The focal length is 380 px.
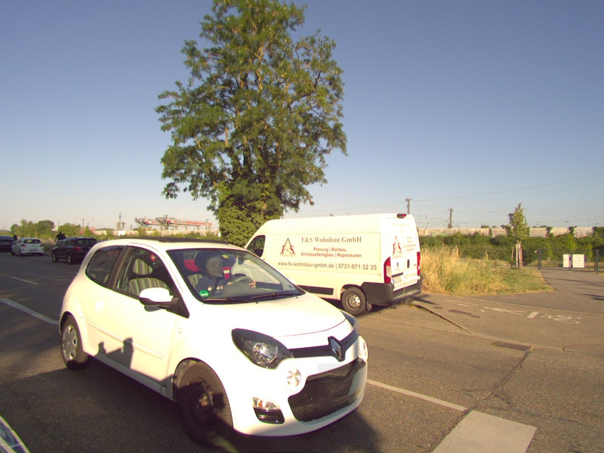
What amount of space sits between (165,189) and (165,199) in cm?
75

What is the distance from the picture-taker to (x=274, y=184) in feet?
69.7

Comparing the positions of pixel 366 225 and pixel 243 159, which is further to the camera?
pixel 243 159

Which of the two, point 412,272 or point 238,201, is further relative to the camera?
point 238,201

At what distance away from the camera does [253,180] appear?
2122cm

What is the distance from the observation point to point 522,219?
111ft

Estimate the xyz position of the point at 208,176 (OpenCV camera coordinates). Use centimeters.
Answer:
(-568, -296, 2255)

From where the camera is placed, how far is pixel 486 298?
1207 centimetres

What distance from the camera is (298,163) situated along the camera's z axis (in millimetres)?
20018

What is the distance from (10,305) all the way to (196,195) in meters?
15.6

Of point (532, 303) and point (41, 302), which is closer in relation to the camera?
point (41, 302)

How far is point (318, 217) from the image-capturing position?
33.7 feet

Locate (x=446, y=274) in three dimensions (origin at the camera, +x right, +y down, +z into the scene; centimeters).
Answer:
(489, 158, 1304)

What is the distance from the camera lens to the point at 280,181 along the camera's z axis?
20.0m

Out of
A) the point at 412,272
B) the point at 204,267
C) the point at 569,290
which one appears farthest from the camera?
the point at 569,290

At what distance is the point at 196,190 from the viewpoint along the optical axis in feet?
74.7

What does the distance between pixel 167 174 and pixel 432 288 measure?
631 inches

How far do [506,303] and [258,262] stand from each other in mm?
9686

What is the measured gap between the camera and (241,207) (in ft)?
70.4

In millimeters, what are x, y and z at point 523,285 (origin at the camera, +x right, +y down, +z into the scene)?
(9509, 2491, 16748)

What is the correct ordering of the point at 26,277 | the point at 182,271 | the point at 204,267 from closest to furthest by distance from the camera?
the point at 204,267 → the point at 182,271 → the point at 26,277

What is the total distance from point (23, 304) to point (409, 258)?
29.2ft

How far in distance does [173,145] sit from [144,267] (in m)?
17.5
